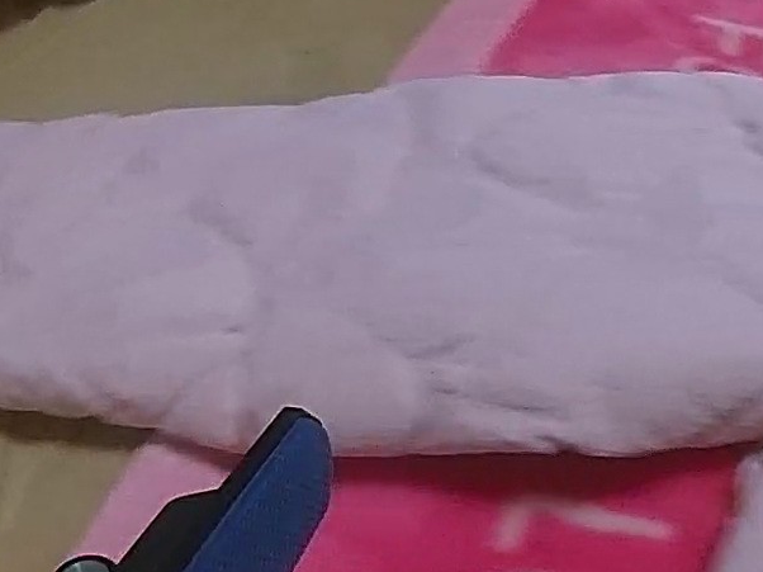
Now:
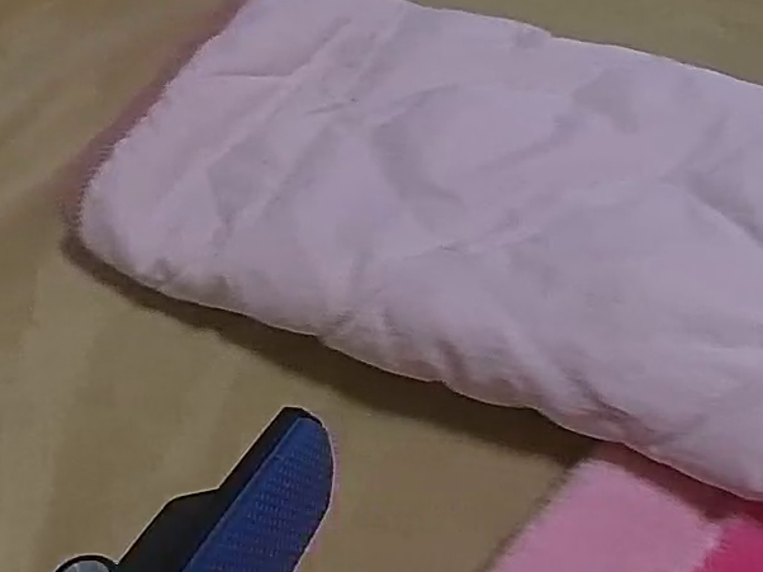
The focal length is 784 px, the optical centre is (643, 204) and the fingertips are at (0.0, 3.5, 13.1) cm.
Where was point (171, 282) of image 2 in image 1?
out of view
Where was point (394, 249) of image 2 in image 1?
out of view
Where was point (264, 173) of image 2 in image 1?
out of view
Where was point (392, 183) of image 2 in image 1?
out of view
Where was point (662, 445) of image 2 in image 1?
[162, 421]
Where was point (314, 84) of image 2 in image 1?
out of view
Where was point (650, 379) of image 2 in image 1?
[147, 373]
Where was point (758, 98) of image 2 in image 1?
[271, 117]
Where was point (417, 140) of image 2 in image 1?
[13, 233]
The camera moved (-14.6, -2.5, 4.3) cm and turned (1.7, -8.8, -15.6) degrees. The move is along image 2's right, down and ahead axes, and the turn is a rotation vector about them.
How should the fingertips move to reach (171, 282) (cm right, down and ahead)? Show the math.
Match in image 1: out of view, so can't triangulate
Depth ≈ 20.6 cm
Right of the camera ≈ -14.3 cm
Down from the camera ≈ 2.4 cm
From the fingertips = (right, down, depth) - fingertips = (-14.3, 2.4, 20.6) - (0.0, 3.5, 13.1) = (-14.3, -1.1, 7.5) cm
Between the fingers? no
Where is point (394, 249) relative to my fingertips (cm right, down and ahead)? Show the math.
Match in image 1: out of view, so can't triangulate
Depth ≈ 21.8 cm
Right of the camera ≈ -7.2 cm
Down from the camera ≈ 1.3 cm
From the fingertips = (right, down, depth) - fingertips = (-7.2, 1.3, 21.8) - (0.0, 3.5, 13.1) = (-7.2, -2.2, 8.7) cm
Between the fingers? no
